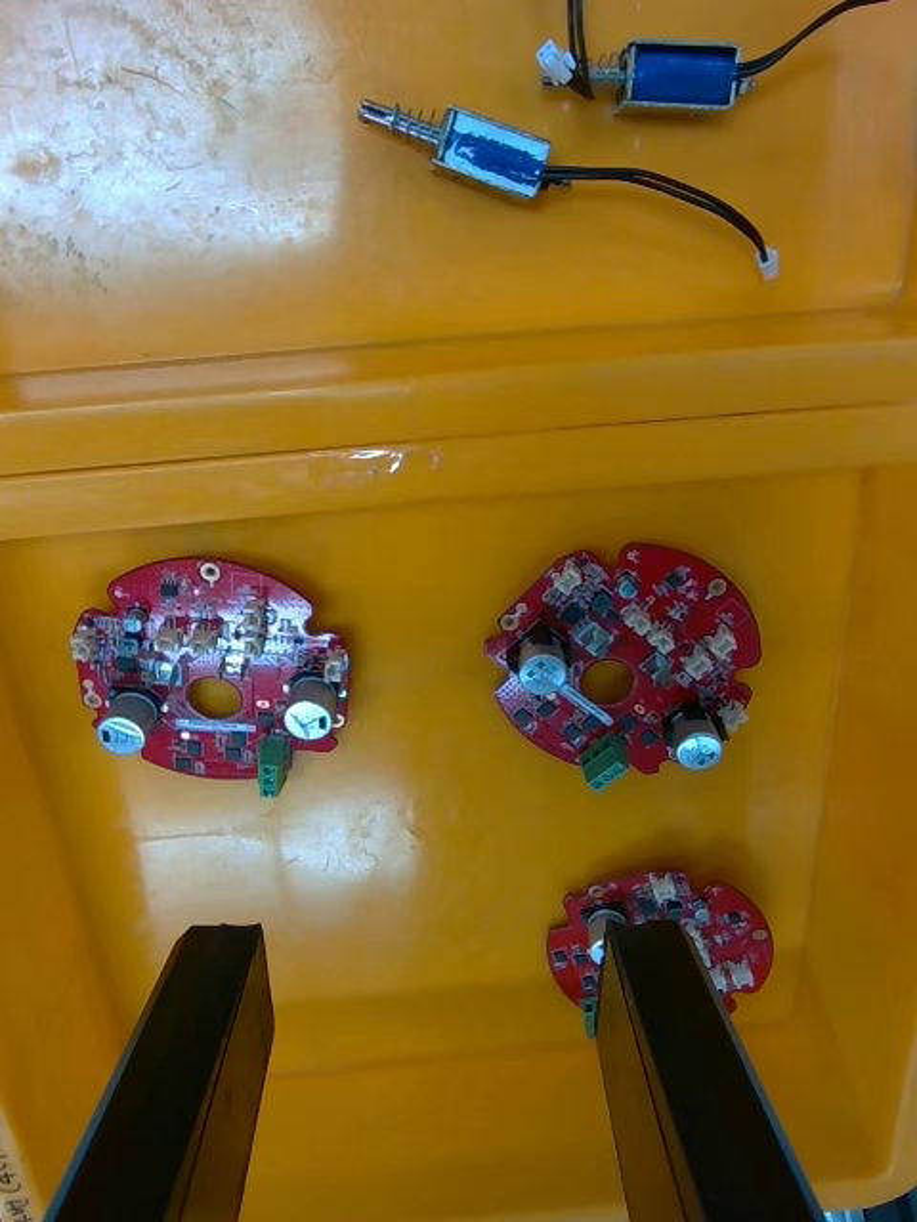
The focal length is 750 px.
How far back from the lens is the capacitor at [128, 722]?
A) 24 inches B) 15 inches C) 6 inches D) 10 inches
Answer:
D) 10 inches
